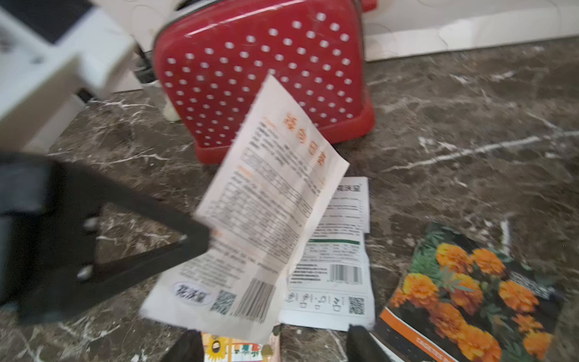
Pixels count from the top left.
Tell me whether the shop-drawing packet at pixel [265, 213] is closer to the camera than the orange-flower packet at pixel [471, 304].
yes

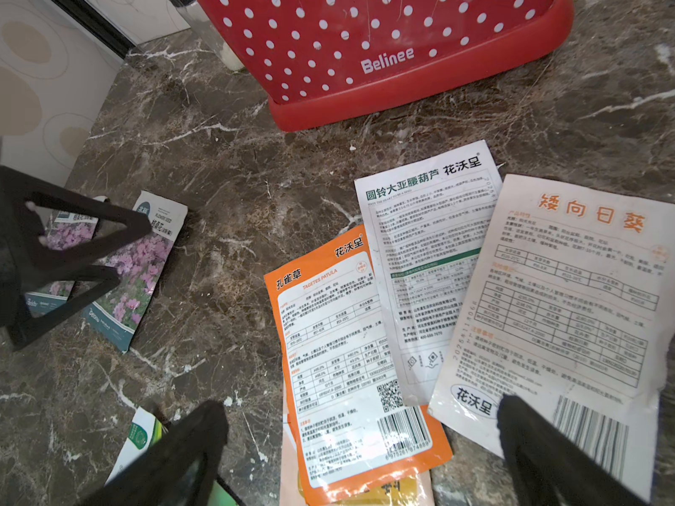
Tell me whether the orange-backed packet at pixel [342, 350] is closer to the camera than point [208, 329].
yes

